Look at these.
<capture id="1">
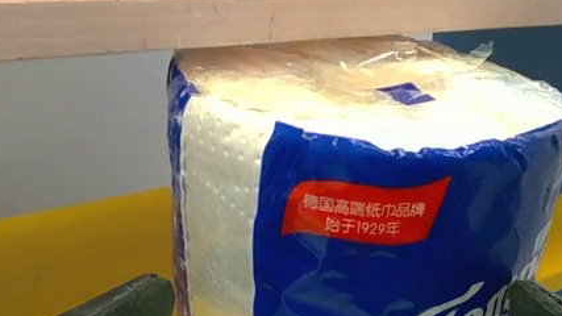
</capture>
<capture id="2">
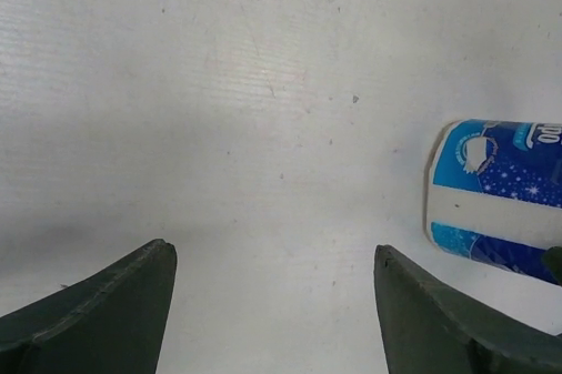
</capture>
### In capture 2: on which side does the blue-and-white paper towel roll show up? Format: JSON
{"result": "right"}

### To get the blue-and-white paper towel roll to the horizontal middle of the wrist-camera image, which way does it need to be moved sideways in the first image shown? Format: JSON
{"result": "left"}

